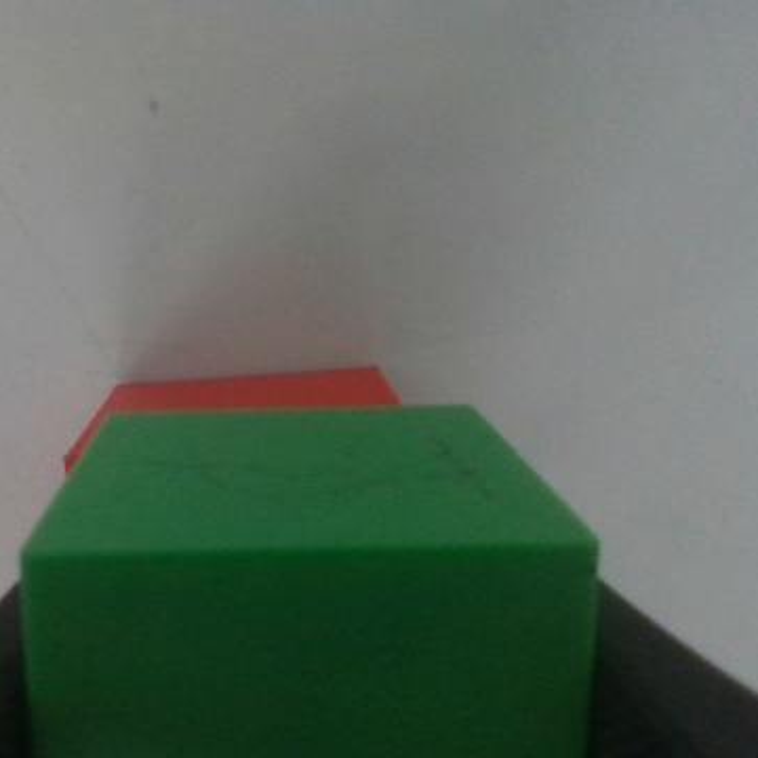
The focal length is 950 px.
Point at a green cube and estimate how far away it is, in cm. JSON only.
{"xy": [312, 582], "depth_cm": 9.0}
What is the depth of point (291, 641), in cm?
9.1
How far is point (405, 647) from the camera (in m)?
0.09
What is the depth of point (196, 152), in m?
0.18
